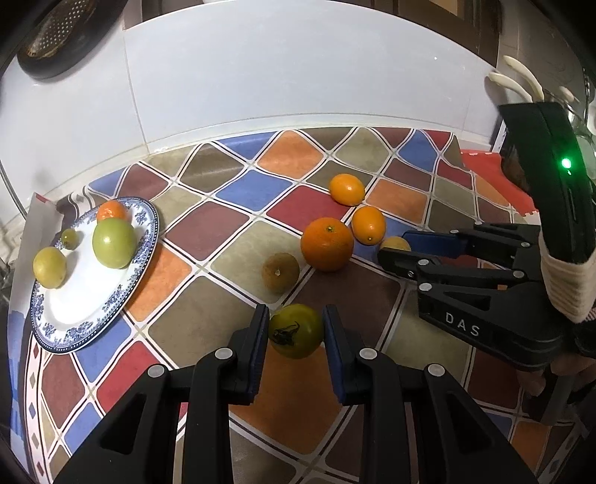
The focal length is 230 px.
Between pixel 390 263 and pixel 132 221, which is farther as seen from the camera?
pixel 132 221

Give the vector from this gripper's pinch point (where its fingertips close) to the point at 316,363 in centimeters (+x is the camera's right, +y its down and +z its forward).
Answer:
(1.3, 3.5, 0.1)

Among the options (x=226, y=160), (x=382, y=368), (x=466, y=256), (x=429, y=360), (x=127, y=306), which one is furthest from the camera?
(x=226, y=160)

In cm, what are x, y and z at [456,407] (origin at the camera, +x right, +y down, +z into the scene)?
(5.0, 4.8, 4.5)

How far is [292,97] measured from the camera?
261mm

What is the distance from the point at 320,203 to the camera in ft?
0.780

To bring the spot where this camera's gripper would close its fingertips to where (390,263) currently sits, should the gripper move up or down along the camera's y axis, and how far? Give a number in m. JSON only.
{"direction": "up", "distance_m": 0.027}

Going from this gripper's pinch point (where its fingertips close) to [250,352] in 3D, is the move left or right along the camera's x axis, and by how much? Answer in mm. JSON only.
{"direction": "left", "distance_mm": 17}

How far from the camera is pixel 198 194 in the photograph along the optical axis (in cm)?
25.4

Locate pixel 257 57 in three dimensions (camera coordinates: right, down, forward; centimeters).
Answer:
(-4.7, -24.5, 20.7)

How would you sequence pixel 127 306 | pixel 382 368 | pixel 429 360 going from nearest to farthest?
pixel 382 368 < pixel 429 360 < pixel 127 306

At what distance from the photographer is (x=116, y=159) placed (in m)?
0.244

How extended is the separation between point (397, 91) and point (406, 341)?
35.7 cm

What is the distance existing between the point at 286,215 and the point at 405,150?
23.9cm

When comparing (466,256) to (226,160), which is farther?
(226,160)

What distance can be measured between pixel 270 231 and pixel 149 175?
0.203 meters

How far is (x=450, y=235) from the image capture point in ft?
0.462

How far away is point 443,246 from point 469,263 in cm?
7.5

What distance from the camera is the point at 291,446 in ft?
0.316

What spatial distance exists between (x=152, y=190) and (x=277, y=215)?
0.188 metres

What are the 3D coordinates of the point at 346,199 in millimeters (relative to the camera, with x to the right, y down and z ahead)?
(51, -54, 223)

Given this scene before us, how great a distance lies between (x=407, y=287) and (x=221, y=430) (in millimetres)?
167

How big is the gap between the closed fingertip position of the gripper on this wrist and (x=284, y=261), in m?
0.041

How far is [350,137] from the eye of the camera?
0.938 ft

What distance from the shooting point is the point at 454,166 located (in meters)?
0.321

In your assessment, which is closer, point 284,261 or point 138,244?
point 284,261

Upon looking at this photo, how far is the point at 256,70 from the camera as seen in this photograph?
0.220m
